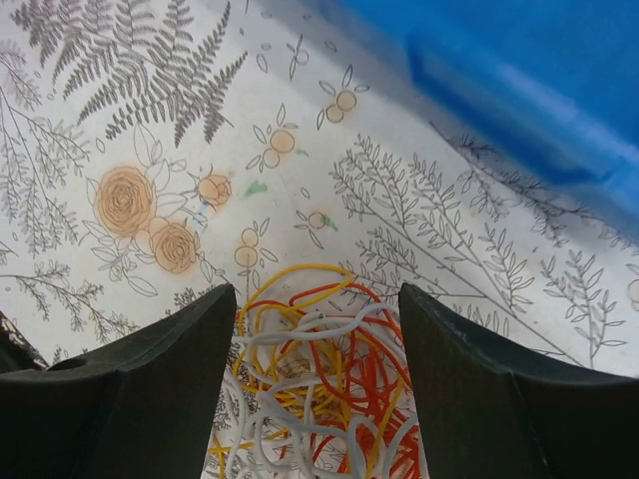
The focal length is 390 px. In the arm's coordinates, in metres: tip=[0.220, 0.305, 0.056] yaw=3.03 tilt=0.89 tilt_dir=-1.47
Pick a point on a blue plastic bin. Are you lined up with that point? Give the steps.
Blue plastic bin: at (540, 74)
Going straight down, the gripper lands at: (340, 282)
Offset right in the picture ≈ 0.086 m
Offset up in the picture ≈ 0.090 m
Picture right, in the arm's axes = (cos(yaw), sin(yaw)) = (cos(3.03), sin(3.03)) = (-0.994, 0.111)
Picture up, in the arm's axes = (-sin(yaw), cos(yaw)) = (-0.111, -0.994)
Move = offset right × picture right + offset up × picture up = 0.086 × (-0.994, 0.111) + 0.090 × (-0.111, -0.994) = (-0.095, -0.080) m
Target = tip + move = (0.220, 0.305) + (-0.095, -0.080) = (0.125, 0.225) m
Length of the move = √((-0.095)² + (-0.080)²) = 0.124 m
Lined up (within 0.02 m)? 0.124 ≥ 0.02, so no
